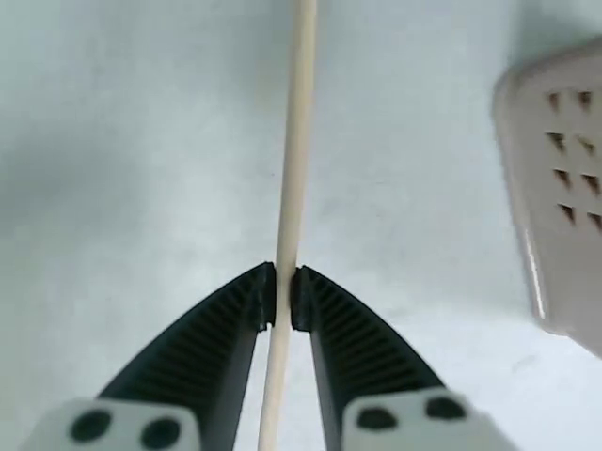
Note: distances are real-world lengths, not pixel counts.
A straight line from the spot at pixel (183, 15) to the spot at pixel (467, 244) would be 17.6 cm long.
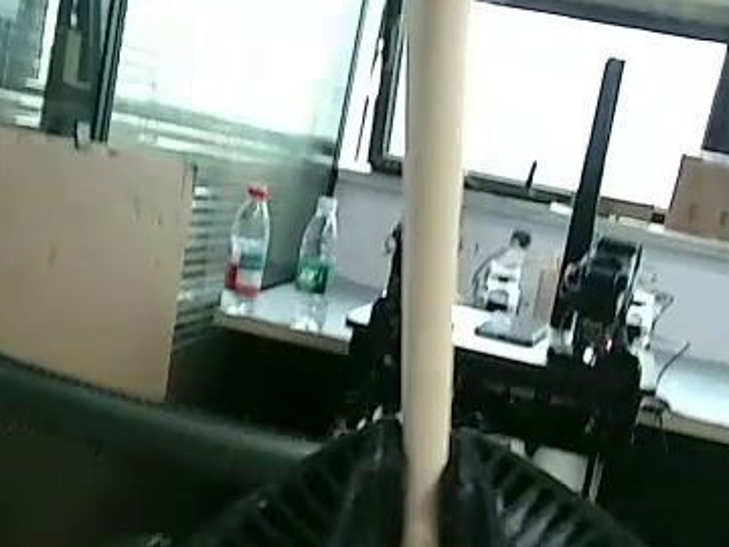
A straight line from the spot at pixel (282, 254) to the spot at pixel (215, 331) would be 28.0 cm long.
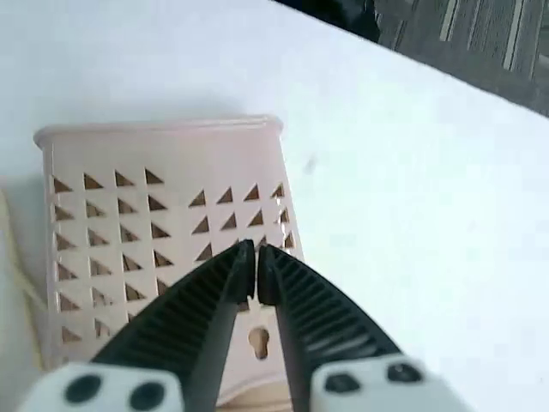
A straight line from the spot at pixel (418, 153) to the spot at pixel (177, 396) would be 32.2 cm long.
